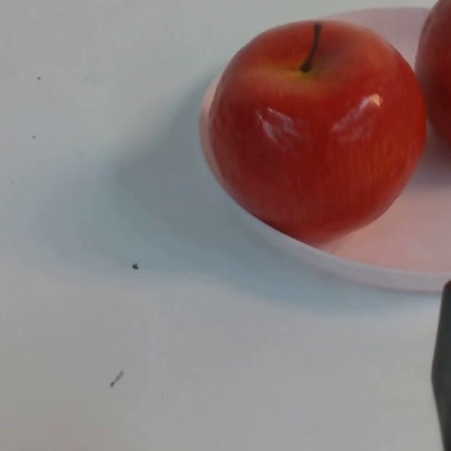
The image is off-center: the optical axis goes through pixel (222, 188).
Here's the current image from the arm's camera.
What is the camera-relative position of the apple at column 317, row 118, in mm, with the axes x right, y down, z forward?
(31, -23, 237)

